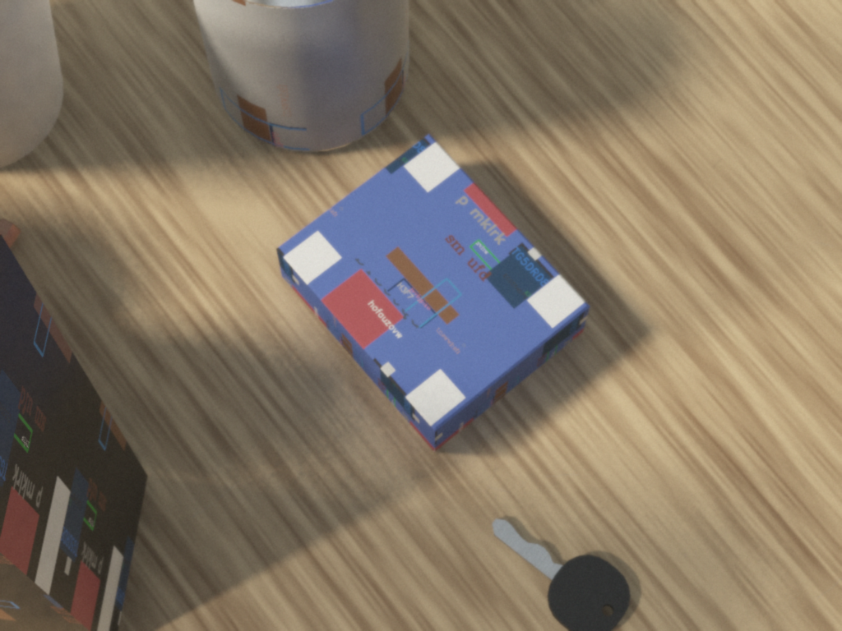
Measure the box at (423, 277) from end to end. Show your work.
Actual span: about 8.8 cm
Opposite edges: (350, 193), (517, 385)
Span in pixels = sqrt((517 - 350)^2 + (385 - 193)^2) = 254 px
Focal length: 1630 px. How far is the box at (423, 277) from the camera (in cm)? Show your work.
Depth = focal length * actual span / span in pixels = 1630 * 8.8 / 254 = 56.5 cm
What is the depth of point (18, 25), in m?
0.524
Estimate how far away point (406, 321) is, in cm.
55.2
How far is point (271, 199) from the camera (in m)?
0.598
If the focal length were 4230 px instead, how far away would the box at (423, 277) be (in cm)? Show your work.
Depth = focal length * actual span / span in pixels = 4230 * 8.8 / 254 = 146.6 cm
